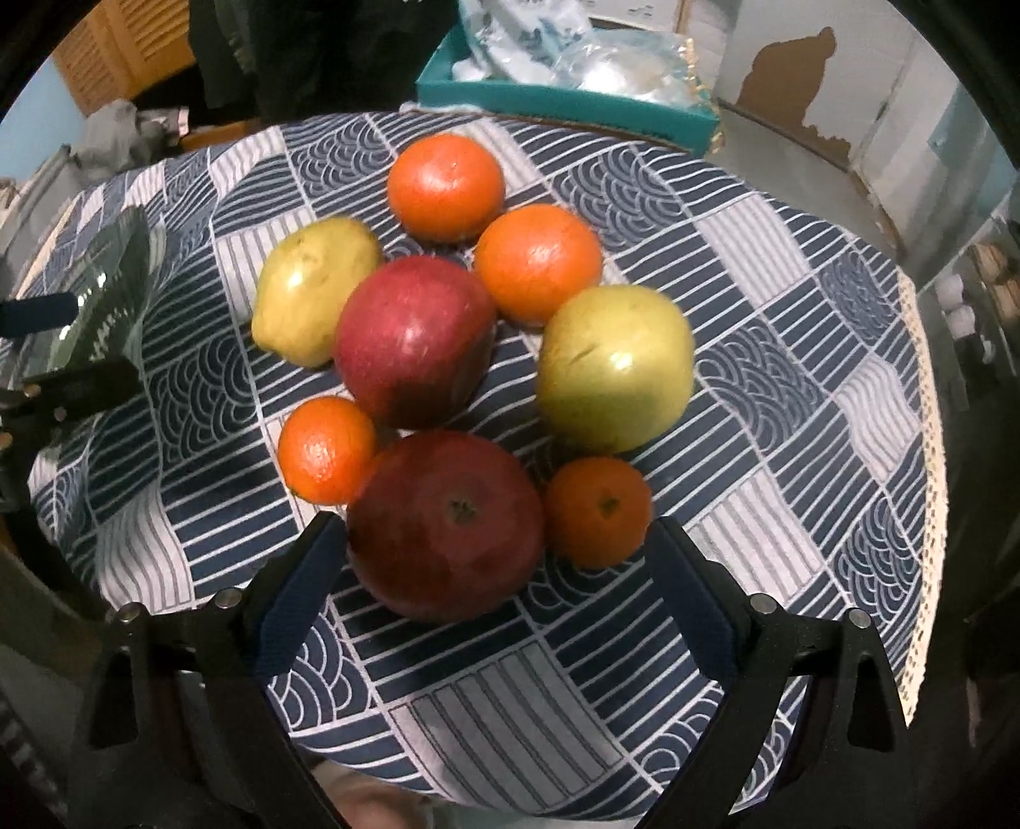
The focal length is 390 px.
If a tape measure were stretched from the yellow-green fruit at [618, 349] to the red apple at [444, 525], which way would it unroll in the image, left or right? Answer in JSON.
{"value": "left"}
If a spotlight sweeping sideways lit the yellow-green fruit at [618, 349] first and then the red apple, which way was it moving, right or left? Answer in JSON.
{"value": "left"}
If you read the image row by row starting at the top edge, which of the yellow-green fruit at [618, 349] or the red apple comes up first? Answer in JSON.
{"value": "the yellow-green fruit"}
